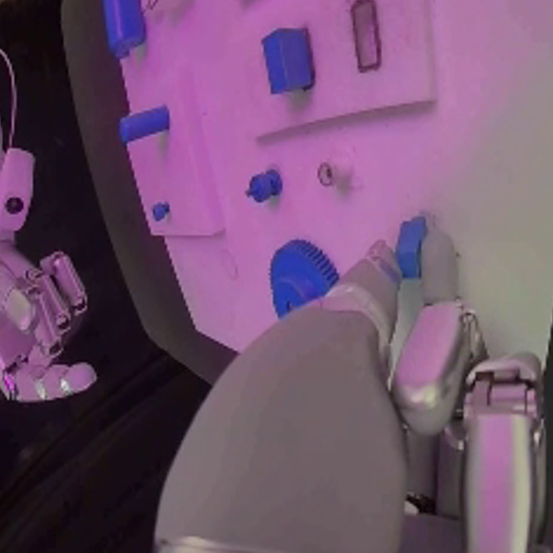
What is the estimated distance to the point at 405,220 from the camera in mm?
141

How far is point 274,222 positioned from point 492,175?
0.141 metres

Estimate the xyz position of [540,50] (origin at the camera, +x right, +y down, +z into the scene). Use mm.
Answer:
(84, -68, 76)

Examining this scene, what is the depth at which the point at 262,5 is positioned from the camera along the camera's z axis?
0.161m

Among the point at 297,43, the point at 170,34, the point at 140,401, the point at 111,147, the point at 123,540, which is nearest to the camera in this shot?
the point at 297,43

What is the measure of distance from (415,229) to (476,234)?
0.027 meters

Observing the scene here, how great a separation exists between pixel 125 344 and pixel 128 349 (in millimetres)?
18

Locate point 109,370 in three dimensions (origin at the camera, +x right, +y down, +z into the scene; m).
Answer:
(-0.633, 0.251, 1.124)

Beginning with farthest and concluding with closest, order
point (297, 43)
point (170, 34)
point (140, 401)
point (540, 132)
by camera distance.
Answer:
point (140, 401) > point (170, 34) > point (297, 43) > point (540, 132)

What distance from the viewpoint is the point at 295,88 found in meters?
0.140

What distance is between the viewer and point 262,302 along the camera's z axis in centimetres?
26.4

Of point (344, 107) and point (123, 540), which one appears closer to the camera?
point (344, 107)

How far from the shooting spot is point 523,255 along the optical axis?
0.103 metres

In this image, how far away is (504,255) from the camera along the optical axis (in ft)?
0.359

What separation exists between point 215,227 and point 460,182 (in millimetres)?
191

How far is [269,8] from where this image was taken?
0.513 feet

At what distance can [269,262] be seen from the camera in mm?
237

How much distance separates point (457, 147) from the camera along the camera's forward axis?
0.111m

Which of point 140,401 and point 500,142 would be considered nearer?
point 500,142

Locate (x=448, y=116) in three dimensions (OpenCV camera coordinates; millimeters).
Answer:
(64, -54, 110)

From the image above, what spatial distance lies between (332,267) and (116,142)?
0.368 m

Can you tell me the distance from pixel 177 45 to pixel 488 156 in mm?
232

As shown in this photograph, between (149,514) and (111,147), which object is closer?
(111,147)
